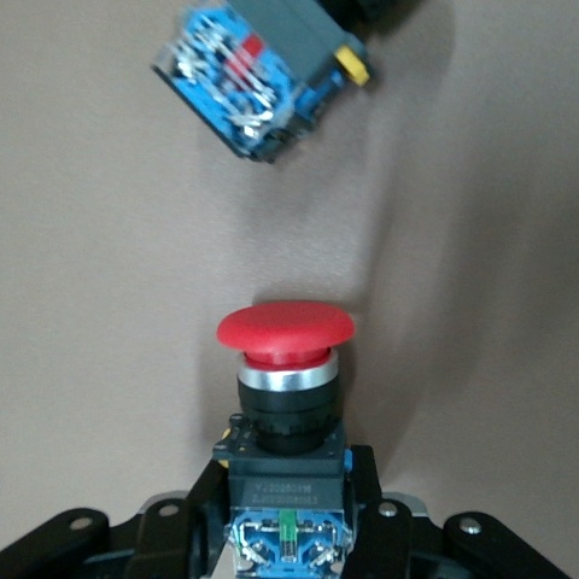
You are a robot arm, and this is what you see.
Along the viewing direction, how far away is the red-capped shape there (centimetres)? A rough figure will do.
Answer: 12 centimeters
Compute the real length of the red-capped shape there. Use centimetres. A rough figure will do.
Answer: 4 centimeters
